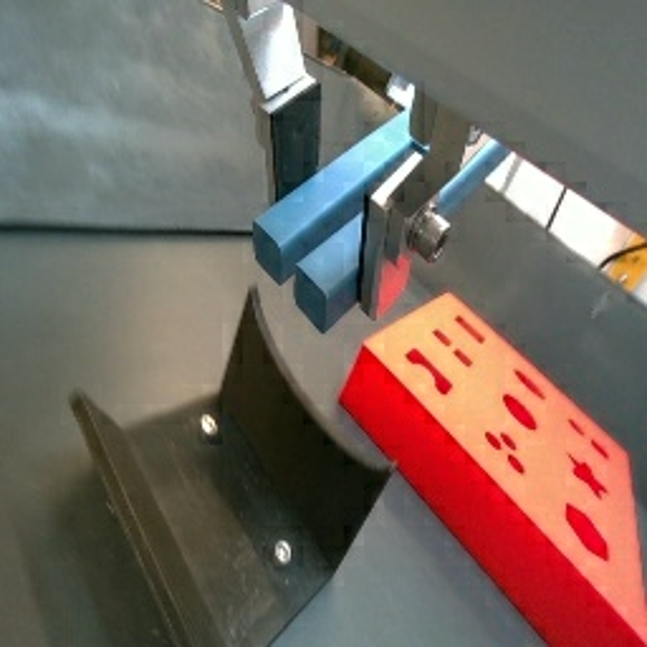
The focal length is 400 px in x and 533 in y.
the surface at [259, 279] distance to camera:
416 millimetres.
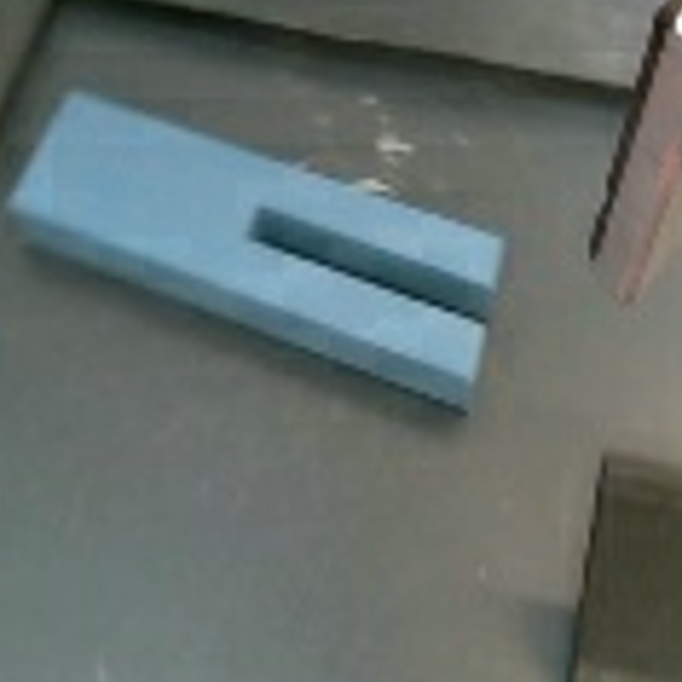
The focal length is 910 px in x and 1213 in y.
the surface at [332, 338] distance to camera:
265 millimetres.
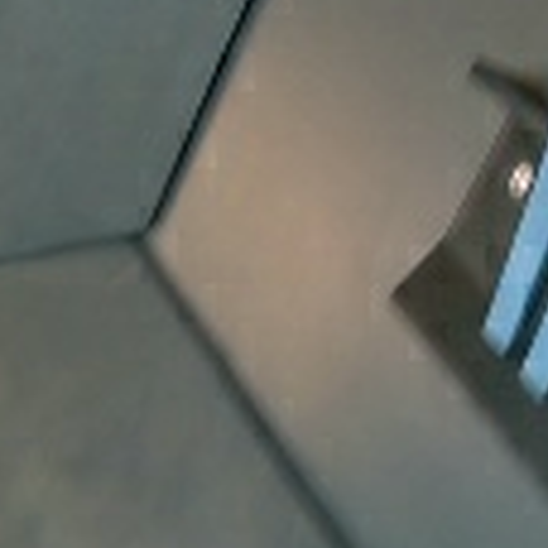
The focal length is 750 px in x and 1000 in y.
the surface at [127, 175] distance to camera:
510 millimetres.
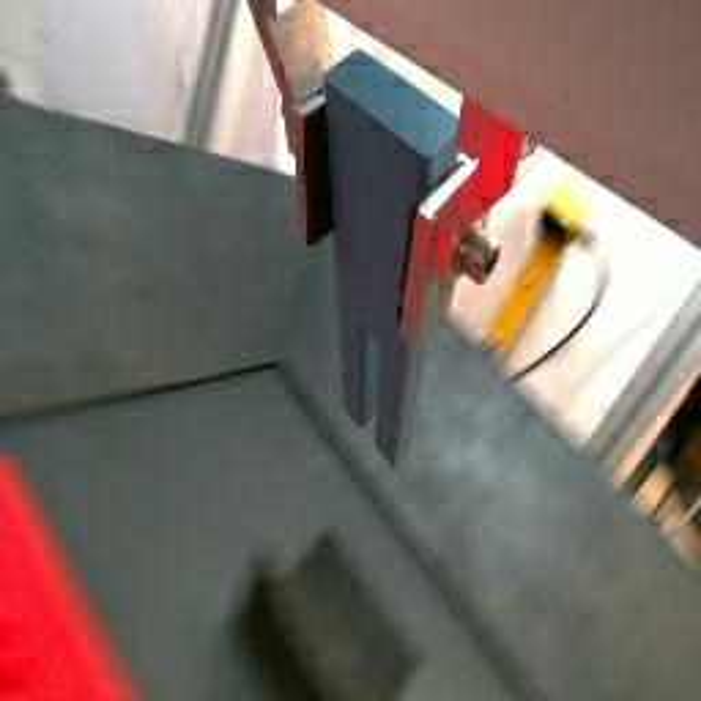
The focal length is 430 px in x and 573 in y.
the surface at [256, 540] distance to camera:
403 millimetres.
